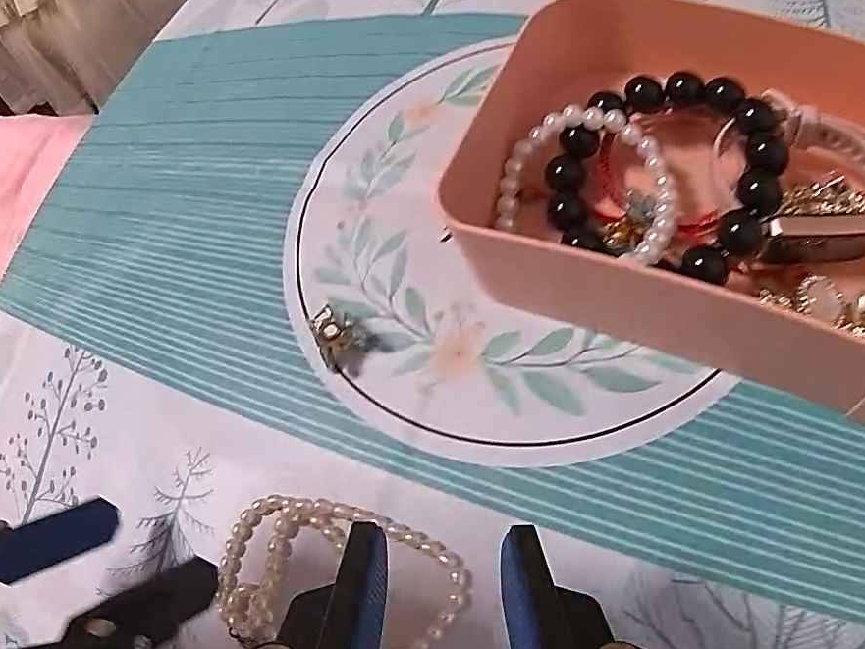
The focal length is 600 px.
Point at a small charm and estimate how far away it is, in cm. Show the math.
Pixel: (341, 338)
Edge pixels: (311, 321), (360, 359)
Size in the image = √((360 - 311)² + (359 - 321)²) = 62 px
Physical size ≈ 2.3 cm
Distance = focal length · physical size / size in the image = 600 · 2.3 / 62 = 22.3 cm
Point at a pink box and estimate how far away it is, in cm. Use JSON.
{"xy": [591, 40], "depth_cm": 21.1}
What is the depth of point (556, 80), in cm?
21.3
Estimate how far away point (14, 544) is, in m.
0.163
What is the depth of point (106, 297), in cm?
27.7
